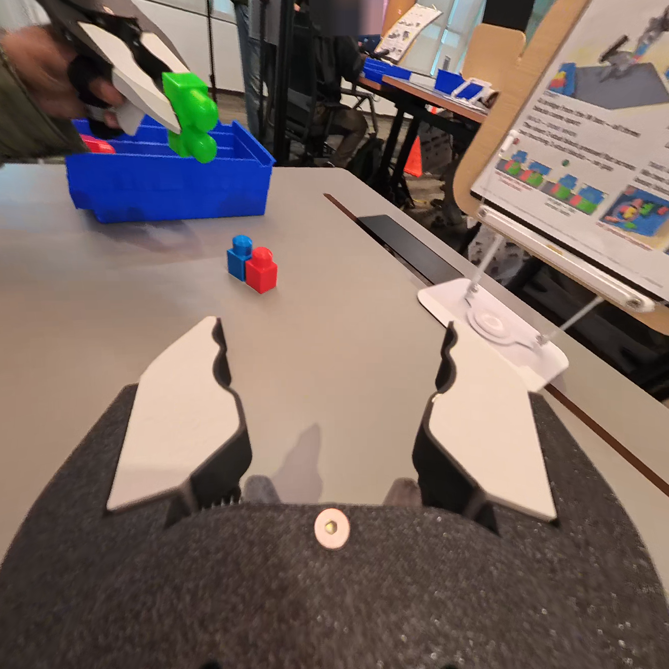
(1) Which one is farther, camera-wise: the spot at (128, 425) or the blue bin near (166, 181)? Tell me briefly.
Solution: That would be the blue bin near (166, 181).
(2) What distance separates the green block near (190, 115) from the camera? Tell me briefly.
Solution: Estimated at 25.5cm.
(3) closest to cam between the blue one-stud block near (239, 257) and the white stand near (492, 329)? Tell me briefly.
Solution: The blue one-stud block, by the look of it.
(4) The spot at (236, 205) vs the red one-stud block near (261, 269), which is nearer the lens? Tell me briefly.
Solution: the red one-stud block near (261, 269)
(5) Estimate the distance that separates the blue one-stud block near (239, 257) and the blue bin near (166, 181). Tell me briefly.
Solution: ~17.8cm
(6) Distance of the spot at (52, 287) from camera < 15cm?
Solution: No
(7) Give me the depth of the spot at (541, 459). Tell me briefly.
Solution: Roughly 6.5cm.
